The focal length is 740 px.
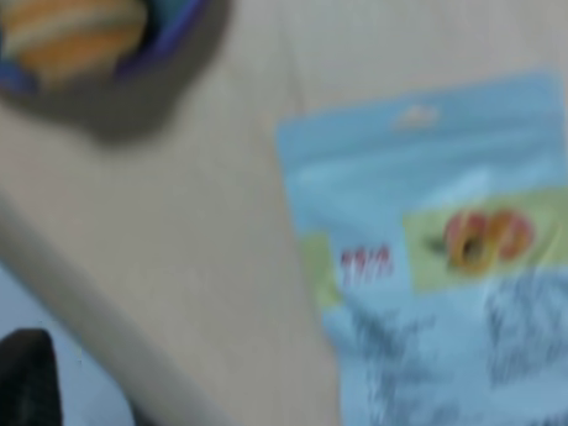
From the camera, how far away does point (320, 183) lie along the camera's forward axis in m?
0.352

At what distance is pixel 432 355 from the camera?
0.342 metres

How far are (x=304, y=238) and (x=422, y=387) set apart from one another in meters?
0.089

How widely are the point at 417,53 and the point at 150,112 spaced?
13.4 cm

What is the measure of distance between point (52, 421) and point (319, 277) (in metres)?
0.251

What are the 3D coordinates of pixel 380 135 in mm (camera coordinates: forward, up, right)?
(340, 36, 45)

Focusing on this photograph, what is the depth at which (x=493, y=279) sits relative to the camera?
339 mm

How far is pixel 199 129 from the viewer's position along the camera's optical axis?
36.5cm

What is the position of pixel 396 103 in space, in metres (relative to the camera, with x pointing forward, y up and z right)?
(0.334, 0.050, 0.051)

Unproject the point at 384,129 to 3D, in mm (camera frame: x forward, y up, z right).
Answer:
(339, 39, 46)

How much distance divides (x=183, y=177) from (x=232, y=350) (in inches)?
3.47

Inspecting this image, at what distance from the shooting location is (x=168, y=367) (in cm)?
37.3

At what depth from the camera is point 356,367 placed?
35.9cm

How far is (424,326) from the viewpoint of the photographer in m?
0.341

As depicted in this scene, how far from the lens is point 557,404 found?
0.346m

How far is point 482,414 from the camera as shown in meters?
0.346

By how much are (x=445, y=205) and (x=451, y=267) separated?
0.029 metres

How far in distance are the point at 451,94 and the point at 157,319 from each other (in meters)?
0.177
